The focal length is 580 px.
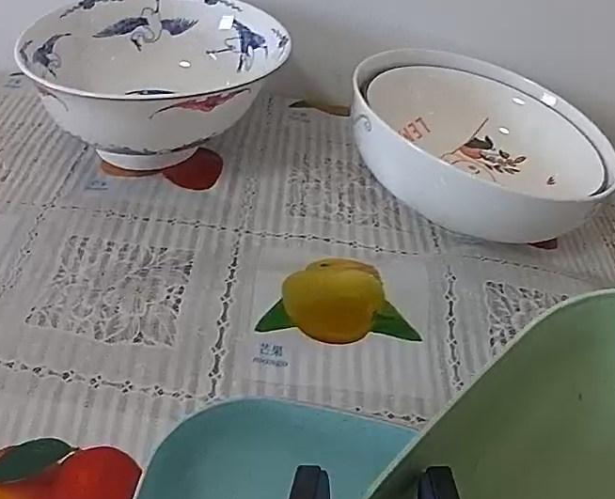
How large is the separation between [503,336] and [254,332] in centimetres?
14.4

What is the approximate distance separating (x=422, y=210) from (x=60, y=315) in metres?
0.220

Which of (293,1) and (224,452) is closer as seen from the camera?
(224,452)

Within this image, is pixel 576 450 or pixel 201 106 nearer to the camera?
pixel 576 450

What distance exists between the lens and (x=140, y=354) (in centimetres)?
27.2

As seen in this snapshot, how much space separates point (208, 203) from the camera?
1.197ft

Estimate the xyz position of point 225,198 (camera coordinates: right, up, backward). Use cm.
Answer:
(-5.3, 3.3, -37.3)

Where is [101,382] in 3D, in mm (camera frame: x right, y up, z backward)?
(-99, -60, -257)

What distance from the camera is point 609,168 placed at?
14.72 inches

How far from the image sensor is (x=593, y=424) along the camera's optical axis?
5.52 inches

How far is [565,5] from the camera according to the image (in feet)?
1.437

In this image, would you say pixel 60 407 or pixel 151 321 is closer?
pixel 60 407

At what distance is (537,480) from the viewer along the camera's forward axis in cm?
13.2

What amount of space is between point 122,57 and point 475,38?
289 millimetres

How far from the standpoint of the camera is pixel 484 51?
1.547 feet

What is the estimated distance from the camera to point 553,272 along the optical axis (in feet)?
1.215

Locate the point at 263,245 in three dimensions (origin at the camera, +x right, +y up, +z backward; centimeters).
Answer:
(-2.6, 0.2, -34.3)

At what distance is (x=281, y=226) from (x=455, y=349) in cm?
13.0

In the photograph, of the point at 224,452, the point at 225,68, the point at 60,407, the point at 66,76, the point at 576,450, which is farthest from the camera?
the point at 225,68

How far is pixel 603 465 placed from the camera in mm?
135

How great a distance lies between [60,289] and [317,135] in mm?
236

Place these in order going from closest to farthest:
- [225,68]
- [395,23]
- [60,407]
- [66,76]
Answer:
[60,407], [66,76], [225,68], [395,23]

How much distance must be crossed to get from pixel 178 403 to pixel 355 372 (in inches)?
3.54
